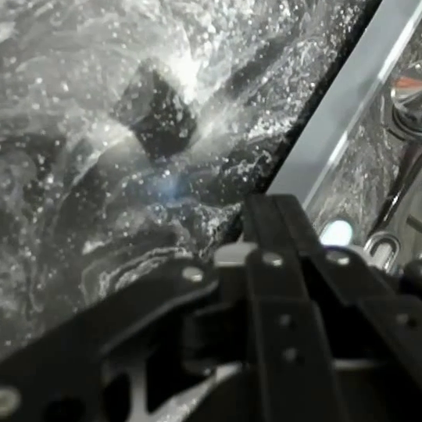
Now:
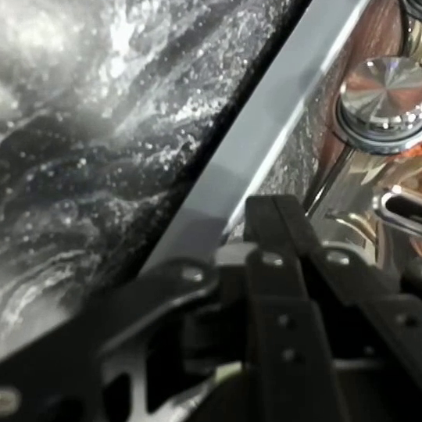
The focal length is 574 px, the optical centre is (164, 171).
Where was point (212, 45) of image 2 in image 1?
[276, 73]
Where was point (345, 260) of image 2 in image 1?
on the gripper
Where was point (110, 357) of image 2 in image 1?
on the gripper
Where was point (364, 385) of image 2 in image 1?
on the gripper
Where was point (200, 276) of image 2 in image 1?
on the gripper
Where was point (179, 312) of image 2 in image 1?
on the gripper
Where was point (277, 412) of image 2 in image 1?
on the gripper
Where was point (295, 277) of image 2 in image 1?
on the gripper
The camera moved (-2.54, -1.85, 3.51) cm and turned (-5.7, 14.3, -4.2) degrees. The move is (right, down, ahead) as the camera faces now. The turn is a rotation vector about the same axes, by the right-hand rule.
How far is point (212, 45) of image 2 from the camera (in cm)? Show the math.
Same point in image 1: (276, 73)
Lens distortion: small
With the camera's turn undone = (276, 73) rotated by (5.7, -14.3, 4.2) degrees = (141, 19)
Disparity in x = 141 - 212 = -71 px
Pixels from centre = 141 - 164 = -23 px
Depth = (focal length * move right - pixels from centre * move ahead) / disparity = (574 * (-2.54) - (-23) * 3.51) / (-71) = (-1457.96 - (-80.73)) / (-71) = -1377.23 / (-71) = 19.4 cm
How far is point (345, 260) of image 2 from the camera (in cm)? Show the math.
Same point in image 1: it moves with the camera, so can't triangulate
Depth: about 12.6 cm
